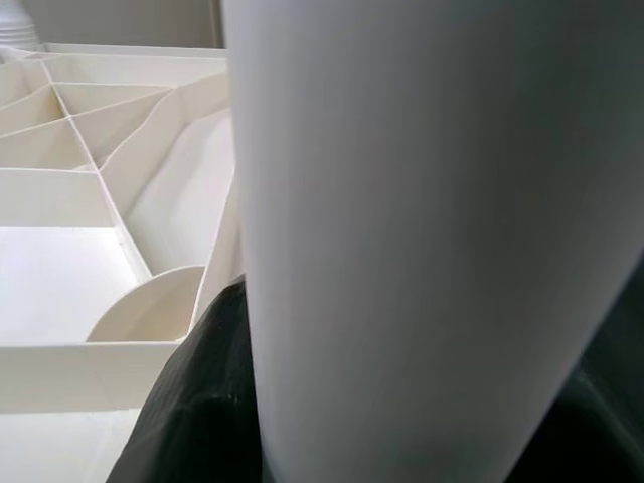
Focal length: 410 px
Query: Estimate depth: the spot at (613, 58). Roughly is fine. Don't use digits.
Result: Four centimetres
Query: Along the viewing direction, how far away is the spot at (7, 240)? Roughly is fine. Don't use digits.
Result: Twenty-one centimetres
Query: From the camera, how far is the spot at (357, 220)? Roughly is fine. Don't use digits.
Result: Five centimetres
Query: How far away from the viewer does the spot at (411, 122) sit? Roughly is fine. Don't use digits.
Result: Four centimetres
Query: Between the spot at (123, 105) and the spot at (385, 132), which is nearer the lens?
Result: The spot at (385, 132)
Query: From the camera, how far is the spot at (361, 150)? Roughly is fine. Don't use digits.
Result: Five centimetres
